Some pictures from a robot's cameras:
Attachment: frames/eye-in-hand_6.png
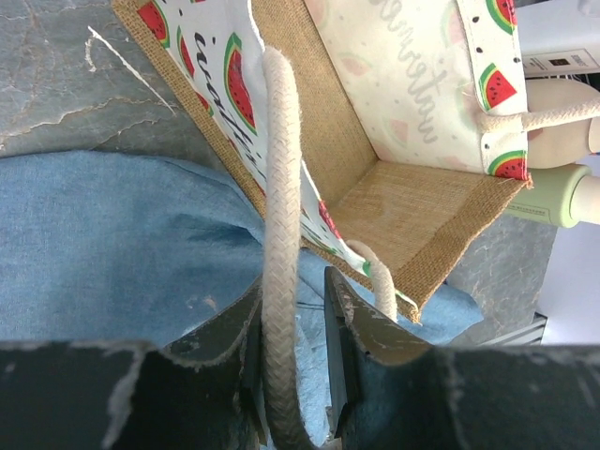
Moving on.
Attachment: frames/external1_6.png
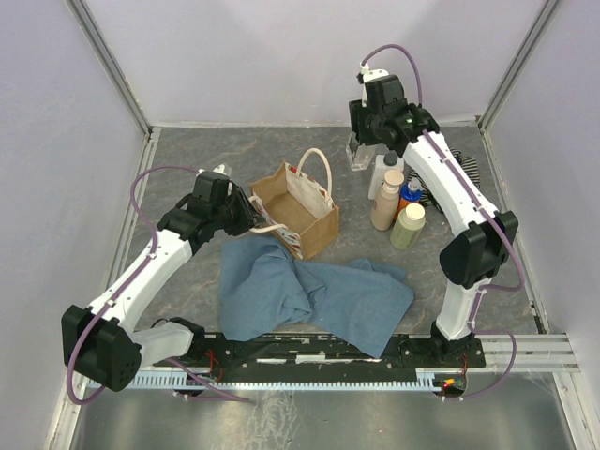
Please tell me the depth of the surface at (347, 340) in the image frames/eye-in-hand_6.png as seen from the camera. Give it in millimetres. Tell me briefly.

The camera is 78 mm from the surface at (347, 340) in the image frames/eye-in-hand_6.png.

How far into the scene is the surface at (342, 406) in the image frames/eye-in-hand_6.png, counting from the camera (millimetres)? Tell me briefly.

83 mm from the camera.

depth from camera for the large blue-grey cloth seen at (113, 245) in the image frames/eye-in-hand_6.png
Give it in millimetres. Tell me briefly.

Depth: 246 mm.

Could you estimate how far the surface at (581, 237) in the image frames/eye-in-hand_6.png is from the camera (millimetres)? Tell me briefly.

It's roughly 672 mm from the lens.

